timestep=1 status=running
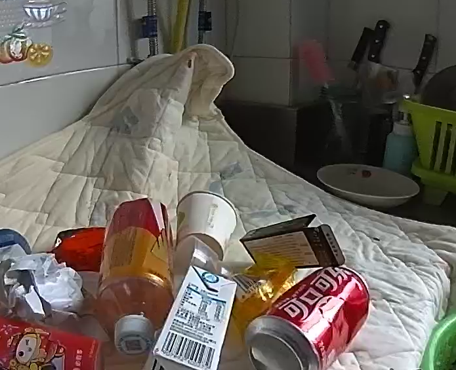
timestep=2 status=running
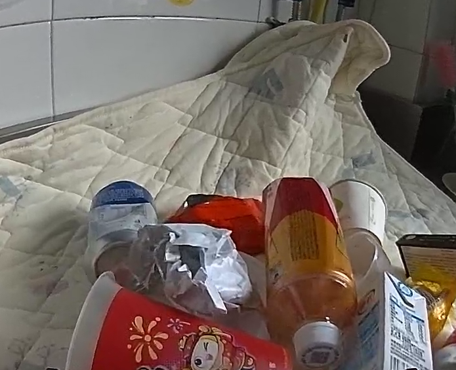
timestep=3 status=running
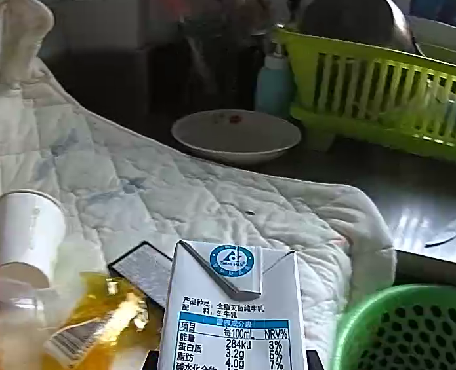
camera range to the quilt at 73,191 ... 45.1 centimetres
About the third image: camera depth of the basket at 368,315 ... 36.6 centimetres
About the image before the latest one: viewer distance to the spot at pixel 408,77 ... 76.3 centimetres
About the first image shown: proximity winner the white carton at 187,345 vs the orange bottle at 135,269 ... the white carton
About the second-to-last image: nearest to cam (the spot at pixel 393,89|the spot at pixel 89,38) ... the spot at pixel 89,38
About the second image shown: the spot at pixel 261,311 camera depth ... 27.2 centimetres
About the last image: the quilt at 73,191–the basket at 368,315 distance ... 35.2 centimetres
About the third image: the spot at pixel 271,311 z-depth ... 11.6 centimetres
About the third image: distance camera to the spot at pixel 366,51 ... 50.9 centimetres
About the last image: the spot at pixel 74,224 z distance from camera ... 40.1 centimetres
